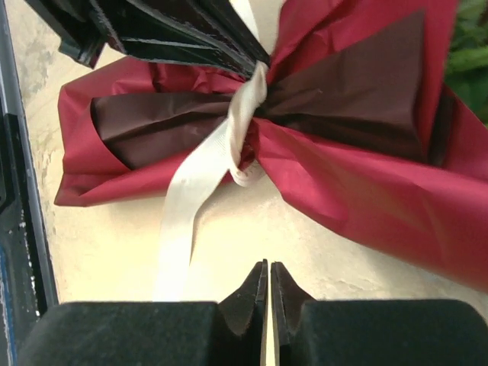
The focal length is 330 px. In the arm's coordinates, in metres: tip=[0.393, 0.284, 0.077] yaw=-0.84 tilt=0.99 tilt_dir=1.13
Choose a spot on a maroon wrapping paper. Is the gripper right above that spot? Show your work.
Maroon wrapping paper: at (457, 216)
Spot straight below the gripper: (322, 258)
Gap right in the image: about 0.075 m
Gap up in the image: about 0.020 m
Image right, in the arm's axes = (cos(yaw), sin(yaw)) = (cos(-0.84), sin(-0.84)) = (0.667, -0.745)
Image up, in the arm's axes = (-sin(yaw), cos(yaw)) = (0.745, 0.667)
Move = gap right * image right + gap up * image up = 0.075 * (0.667, -0.745) + 0.020 * (0.745, 0.667) = (0.065, -0.043) m
New position = tip + move = (0.393, 0.284) + (0.065, -0.043) = (0.458, 0.241) m
Length of the move = sqrt(0.065^2 + (-0.043)^2) = 0.078 m
Lined up (within 0.02 m)? 0.078 >= 0.02, so no
